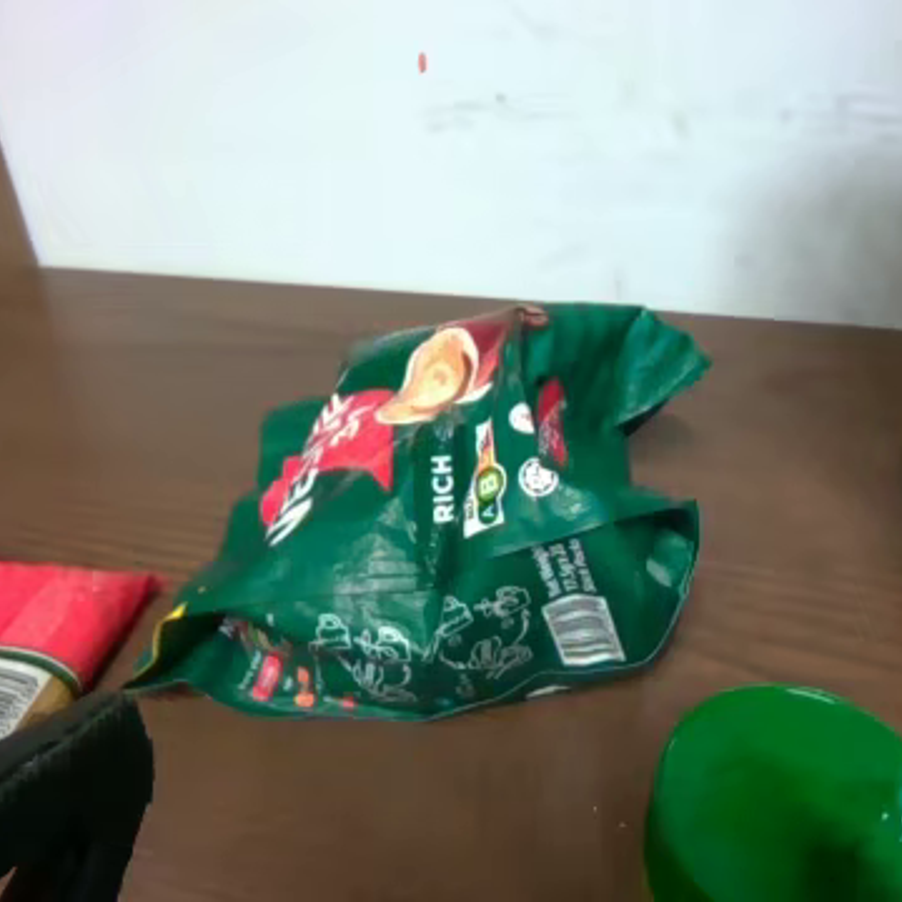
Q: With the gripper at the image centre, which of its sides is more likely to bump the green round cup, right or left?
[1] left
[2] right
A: 2
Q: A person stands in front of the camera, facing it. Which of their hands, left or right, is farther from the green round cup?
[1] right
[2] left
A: 1
